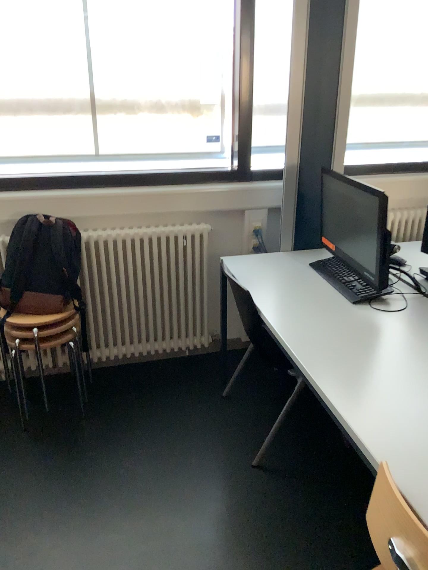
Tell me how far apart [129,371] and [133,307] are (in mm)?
389

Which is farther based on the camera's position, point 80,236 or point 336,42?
point 80,236

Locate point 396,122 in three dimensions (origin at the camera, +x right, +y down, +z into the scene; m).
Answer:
(1.13, -0.97, 2.94)

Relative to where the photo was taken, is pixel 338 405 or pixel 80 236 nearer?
pixel 338 405

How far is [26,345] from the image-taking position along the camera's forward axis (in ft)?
7.16

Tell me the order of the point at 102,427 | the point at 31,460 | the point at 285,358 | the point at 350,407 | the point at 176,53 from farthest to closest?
the point at 176,53 → the point at 102,427 → the point at 31,460 → the point at 285,358 → the point at 350,407

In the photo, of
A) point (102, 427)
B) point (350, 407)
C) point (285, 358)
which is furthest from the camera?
point (102, 427)

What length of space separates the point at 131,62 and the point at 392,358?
6.33ft

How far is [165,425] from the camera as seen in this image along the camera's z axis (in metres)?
2.33

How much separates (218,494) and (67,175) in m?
1.71

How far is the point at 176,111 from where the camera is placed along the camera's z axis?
259cm

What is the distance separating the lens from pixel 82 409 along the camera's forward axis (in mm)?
2410

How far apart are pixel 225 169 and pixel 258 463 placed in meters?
1.60

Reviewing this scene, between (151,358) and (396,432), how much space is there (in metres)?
1.82

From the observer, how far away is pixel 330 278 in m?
2.15

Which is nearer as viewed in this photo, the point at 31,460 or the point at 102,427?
the point at 31,460

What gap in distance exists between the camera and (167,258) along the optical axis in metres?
2.61

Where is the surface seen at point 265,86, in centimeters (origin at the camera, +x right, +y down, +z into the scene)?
(31, -114, 283)

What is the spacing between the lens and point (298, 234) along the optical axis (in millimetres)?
2469

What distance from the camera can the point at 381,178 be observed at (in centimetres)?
281

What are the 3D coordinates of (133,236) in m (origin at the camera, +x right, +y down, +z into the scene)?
(-0.41, -0.22, 2.49)

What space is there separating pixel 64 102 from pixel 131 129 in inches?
14.2

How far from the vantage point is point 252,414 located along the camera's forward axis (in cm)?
241
